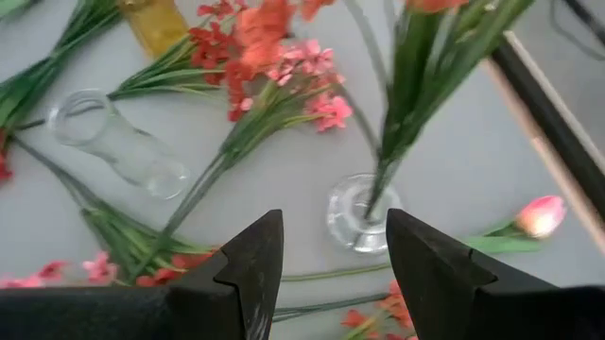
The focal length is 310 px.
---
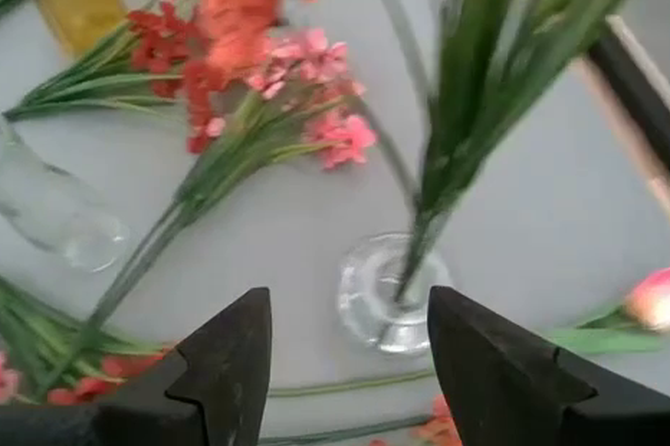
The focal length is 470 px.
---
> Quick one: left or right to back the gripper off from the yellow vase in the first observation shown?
right
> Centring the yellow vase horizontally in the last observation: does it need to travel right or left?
right
